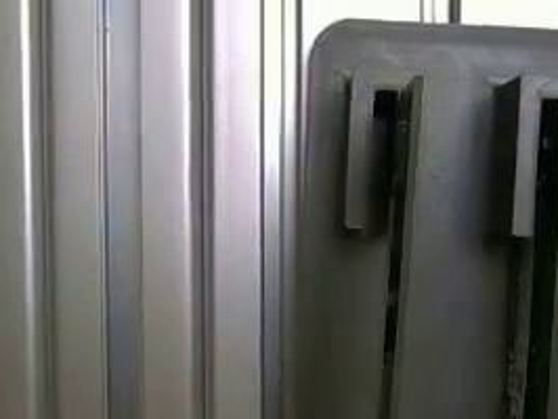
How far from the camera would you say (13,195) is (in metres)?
0.212

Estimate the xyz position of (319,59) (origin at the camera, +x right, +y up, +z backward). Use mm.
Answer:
(10, 36, -200)

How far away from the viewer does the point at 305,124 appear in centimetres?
20.7

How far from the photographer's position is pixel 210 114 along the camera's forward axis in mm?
210

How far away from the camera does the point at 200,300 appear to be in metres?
0.211

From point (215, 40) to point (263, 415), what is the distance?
3.76 inches

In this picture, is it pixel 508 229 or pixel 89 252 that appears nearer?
pixel 508 229

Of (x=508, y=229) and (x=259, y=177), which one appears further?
(x=259, y=177)

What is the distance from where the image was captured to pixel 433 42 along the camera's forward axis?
0.198 m

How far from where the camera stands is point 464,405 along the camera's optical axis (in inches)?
7.79

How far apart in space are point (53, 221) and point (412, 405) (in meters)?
0.101

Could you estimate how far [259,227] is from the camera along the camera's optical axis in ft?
0.687

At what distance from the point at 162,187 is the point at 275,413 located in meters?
0.064

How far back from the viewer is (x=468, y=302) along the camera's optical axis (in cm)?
19.8

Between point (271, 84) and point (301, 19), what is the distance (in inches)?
0.70

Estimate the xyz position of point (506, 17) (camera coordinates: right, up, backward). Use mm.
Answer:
(57, 48, -205)

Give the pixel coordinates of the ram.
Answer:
(393, 275)
